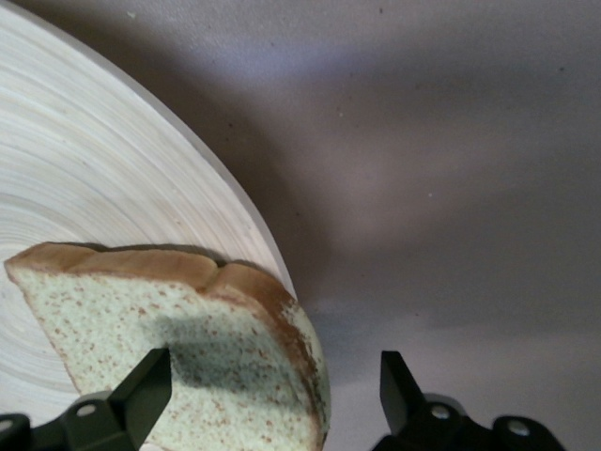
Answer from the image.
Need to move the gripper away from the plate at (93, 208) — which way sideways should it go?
right
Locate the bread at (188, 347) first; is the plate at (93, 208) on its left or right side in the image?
left
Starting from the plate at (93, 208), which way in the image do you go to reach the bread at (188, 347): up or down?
down
